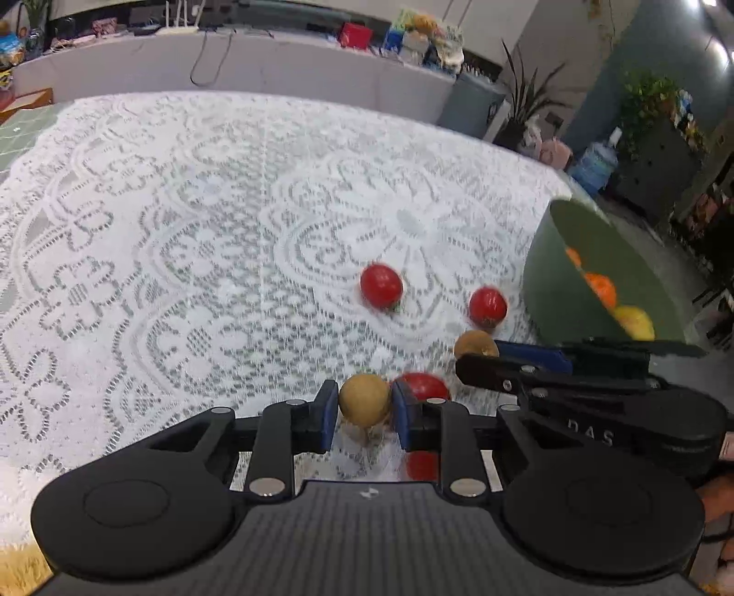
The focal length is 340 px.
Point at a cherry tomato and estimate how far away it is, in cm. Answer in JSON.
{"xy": [380, 284], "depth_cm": 22.1}
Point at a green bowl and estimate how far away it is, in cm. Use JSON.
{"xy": [567, 311], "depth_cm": 21.8}
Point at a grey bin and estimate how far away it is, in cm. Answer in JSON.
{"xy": [475, 94], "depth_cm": 131.2}
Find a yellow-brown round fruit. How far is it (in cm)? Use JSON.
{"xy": [365, 394], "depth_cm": 14.4}
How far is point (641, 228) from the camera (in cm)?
232.9
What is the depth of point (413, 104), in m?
1.529
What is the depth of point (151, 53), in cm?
97.5
